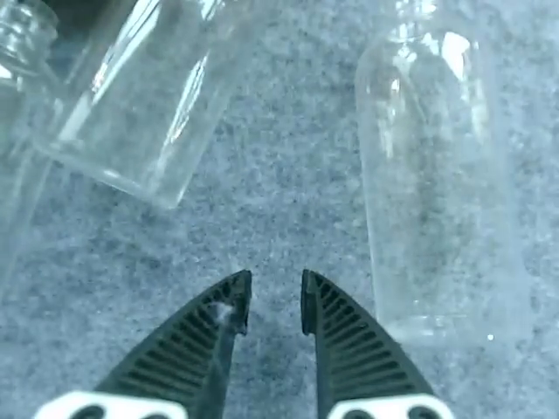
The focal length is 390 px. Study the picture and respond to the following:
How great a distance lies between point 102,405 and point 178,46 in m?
0.116

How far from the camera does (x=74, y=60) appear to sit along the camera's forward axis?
0.137 m

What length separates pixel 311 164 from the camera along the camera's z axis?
13.9 cm

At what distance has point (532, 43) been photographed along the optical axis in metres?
0.151

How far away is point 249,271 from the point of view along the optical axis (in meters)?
0.125

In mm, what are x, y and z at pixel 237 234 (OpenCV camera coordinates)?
(-18, 8, 134)

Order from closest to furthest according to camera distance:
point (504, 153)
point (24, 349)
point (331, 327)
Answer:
point (331, 327)
point (24, 349)
point (504, 153)

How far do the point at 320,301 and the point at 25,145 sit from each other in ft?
0.363

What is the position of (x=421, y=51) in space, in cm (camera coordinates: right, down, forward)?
(4.9, -5.9, 14.7)

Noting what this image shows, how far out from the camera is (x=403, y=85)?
0.145m

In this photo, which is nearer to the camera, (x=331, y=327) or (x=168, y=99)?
(x=331, y=327)

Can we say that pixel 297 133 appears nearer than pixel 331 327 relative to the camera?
No

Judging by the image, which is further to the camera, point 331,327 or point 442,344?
point 442,344

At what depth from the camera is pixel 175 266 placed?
0.431 ft

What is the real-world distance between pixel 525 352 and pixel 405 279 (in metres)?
0.049

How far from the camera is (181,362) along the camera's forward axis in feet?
0.285

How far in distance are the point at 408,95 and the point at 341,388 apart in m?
0.106

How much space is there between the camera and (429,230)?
0.140m

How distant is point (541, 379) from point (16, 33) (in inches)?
7.93

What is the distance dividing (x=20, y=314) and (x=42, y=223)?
0.097 ft

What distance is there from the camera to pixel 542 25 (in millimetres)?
152

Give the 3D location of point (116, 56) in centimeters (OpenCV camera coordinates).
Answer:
(-6.0, -5.4, 13.8)

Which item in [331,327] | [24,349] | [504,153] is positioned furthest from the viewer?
[504,153]
